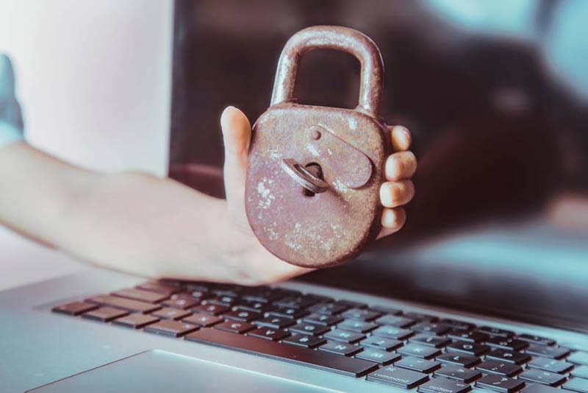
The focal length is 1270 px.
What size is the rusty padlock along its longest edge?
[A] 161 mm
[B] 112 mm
[B] 112 mm
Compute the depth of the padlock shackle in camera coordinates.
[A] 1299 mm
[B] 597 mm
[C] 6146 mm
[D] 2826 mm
[B] 597 mm
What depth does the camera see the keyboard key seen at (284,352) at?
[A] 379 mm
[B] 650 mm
[B] 650 mm
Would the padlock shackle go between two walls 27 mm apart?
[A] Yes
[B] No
[B] No
